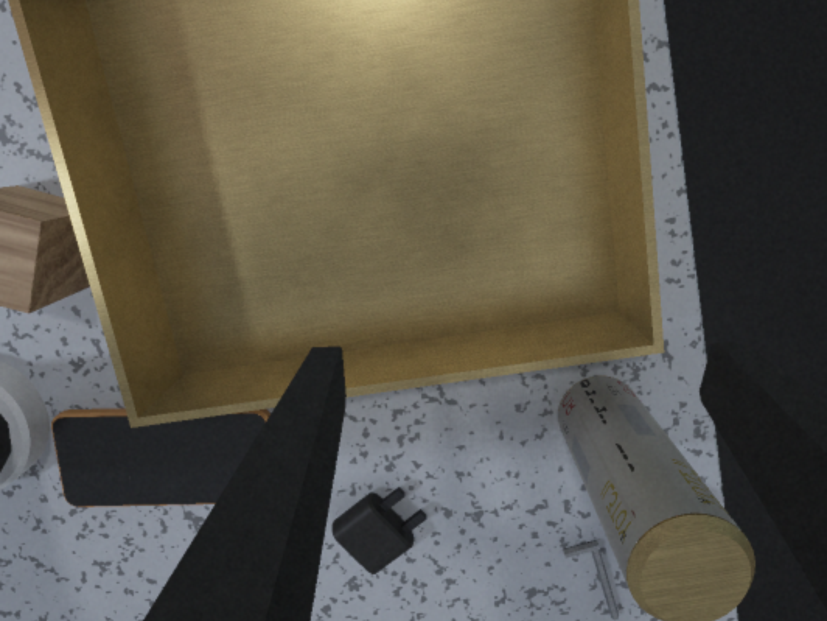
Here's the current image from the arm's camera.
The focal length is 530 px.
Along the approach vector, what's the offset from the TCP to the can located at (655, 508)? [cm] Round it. 6 centimetres
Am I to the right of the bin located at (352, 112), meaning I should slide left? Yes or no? yes
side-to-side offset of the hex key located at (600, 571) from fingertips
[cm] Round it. 10 centimetres right
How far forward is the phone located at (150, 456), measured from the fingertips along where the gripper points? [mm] 163 millimetres
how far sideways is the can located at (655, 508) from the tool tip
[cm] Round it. 7 centimetres right
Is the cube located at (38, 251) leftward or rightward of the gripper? left
